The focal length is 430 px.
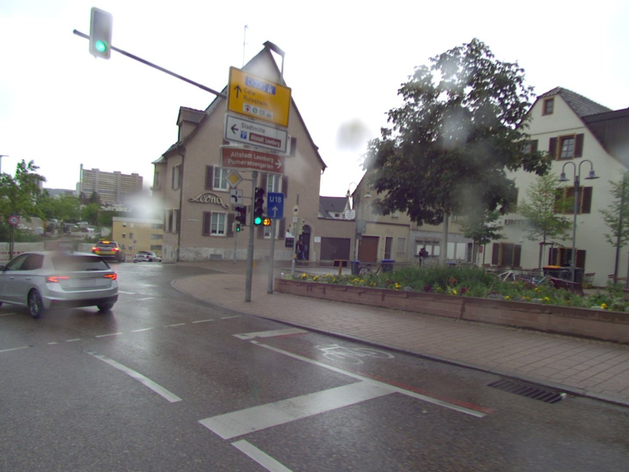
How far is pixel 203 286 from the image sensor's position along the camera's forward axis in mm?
16468

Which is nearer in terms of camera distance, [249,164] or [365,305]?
[365,305]

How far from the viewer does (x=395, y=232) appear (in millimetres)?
39726

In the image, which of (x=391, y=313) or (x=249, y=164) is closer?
(x=391, y=313)

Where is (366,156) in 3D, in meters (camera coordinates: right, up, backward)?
(1.86, 2.79, -15.59)

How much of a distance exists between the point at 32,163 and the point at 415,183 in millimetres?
31146

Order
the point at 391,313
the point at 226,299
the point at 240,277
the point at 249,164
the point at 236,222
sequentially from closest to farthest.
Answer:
the point at 391,313 → the point at 249,164 → the point at 226,299 → the point at 240,277 → the point at 236,222

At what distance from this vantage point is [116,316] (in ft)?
31.2

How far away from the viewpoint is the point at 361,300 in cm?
1152

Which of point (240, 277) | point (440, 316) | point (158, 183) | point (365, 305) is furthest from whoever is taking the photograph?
point (158, 183)

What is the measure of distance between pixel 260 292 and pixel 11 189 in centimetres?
2727

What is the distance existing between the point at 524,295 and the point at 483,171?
3.60 metres

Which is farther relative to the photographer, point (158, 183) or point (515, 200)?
point (158, 183)

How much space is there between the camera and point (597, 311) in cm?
702

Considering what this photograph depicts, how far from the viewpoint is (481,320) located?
8.72 metres

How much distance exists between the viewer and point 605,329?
22.7 feet

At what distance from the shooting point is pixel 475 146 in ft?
44.2

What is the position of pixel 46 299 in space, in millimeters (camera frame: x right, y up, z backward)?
(-5611, -1278, -8942)

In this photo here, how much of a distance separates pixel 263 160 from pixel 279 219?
2637 mm

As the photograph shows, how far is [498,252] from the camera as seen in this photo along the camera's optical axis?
27.3 meters

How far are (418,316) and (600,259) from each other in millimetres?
17730

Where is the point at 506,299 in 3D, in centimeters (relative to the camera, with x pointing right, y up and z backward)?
(378, -120, -854)

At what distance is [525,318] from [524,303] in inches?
74.7
